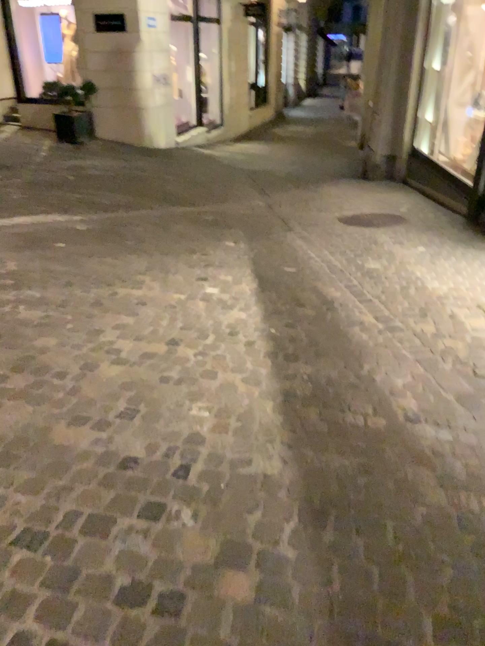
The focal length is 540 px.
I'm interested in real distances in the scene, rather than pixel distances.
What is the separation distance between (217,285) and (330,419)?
182 centimetres

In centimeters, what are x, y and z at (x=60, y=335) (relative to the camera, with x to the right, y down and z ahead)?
(-101, 11, 300)

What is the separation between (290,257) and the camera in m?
4.56

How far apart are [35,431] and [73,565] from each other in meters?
0.75

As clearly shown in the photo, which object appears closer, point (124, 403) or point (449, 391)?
point (124, 403)

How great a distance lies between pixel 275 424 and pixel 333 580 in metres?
0.81

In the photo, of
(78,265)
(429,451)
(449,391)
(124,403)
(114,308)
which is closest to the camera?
(429,451)

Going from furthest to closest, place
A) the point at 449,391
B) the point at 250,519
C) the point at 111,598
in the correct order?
the point at 449,391, the point at 250,519, the point at 111,598

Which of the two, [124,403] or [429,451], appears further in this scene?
[124,403]

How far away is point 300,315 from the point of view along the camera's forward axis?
3.41 meters

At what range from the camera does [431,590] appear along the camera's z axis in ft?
4.80

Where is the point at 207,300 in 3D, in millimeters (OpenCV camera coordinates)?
(-230, -105, 3598)

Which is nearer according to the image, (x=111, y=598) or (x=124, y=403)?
(x=111, y=598)

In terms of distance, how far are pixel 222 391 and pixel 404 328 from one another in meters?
1.35

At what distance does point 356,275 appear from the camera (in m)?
4.17

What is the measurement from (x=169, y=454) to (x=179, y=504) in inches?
11.2

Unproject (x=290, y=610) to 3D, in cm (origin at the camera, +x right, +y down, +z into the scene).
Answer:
(13, 76, 138)

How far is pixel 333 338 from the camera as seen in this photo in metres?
3.09

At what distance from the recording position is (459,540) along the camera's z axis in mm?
1640

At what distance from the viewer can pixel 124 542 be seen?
1597 mm

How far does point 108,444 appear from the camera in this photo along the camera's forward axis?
206 cm

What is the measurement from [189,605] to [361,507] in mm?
655

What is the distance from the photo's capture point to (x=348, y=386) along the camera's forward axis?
2.56 m
